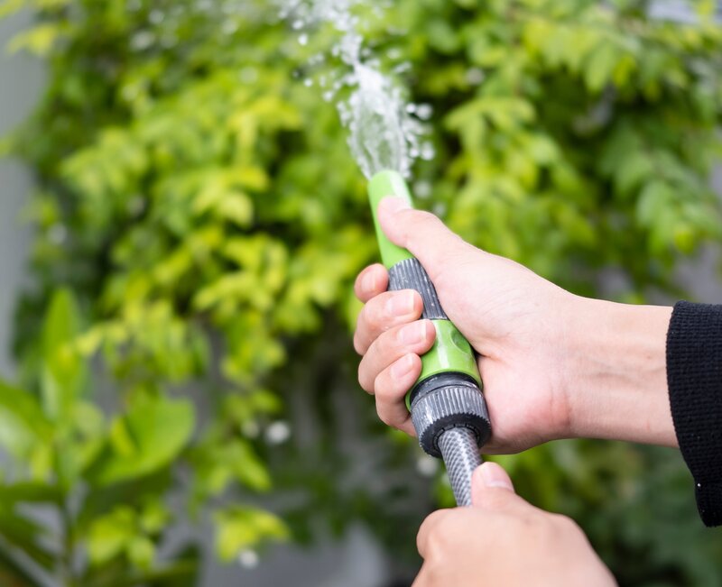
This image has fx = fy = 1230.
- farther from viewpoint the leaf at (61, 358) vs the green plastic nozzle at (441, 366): The leaf.
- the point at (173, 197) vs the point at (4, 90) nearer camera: The point at (173, 197).
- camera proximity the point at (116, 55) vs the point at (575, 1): The point at (575, 1).
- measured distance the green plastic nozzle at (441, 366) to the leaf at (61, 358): 20.8 inches.
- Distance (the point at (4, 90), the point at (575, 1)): 24.4 inches.
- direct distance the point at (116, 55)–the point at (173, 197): 10.5 inches.
